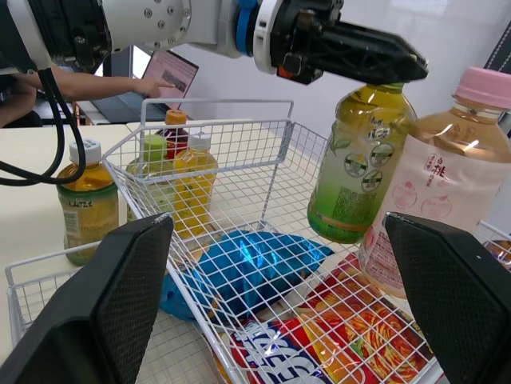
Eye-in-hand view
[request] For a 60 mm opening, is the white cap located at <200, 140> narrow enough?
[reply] yep
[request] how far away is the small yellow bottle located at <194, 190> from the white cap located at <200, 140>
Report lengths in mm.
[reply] 65 mm
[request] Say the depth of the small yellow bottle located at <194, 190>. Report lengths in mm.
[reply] 410 mm
